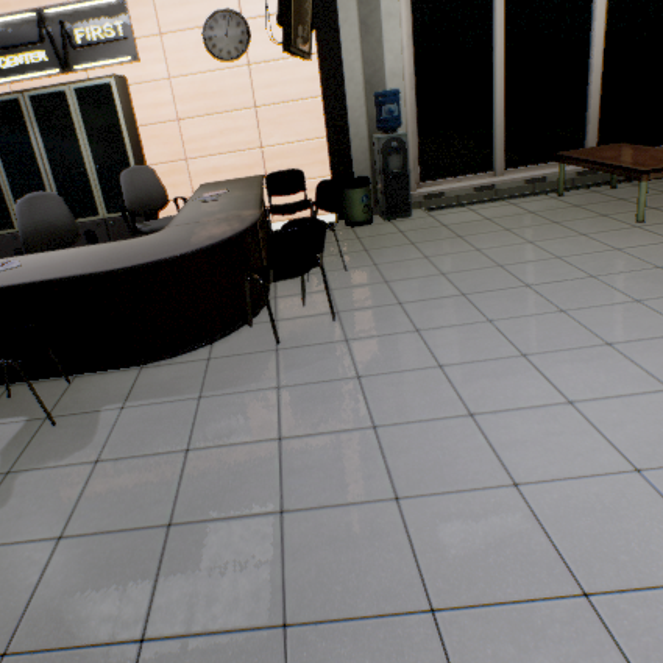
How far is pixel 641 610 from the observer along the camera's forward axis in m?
1.82

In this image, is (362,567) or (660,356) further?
(660,356)

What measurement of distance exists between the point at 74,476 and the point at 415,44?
6104 mm

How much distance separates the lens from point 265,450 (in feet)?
8.62

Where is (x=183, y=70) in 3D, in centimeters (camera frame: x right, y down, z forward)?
(-183, -323, 569)

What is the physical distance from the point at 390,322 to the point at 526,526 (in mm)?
1905

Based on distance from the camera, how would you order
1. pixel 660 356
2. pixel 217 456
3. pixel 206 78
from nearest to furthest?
pixel 217 456 → pixel 660 356 → pixel 206 78

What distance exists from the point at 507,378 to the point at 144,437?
6.86ft

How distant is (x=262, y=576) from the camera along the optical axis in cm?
198

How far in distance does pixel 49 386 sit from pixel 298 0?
3339 mm

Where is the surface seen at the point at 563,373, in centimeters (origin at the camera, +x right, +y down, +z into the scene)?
(127, 21, 303)

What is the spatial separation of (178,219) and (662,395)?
3688mm

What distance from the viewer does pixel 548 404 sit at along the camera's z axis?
279 centimetres

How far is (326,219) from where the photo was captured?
6720 millimetres

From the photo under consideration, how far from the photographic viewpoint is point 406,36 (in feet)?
19.2

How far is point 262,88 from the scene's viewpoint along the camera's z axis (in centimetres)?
590

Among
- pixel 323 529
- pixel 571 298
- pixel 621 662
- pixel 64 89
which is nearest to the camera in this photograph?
pixel 621 662

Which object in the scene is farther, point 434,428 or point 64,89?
point 64,89

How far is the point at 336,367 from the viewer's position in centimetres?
330

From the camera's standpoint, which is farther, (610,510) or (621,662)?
(610,510)

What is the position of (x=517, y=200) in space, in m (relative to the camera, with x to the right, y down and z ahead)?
(2.31, -1.70, 6.57)

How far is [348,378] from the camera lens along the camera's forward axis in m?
3.17

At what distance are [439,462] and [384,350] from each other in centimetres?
110
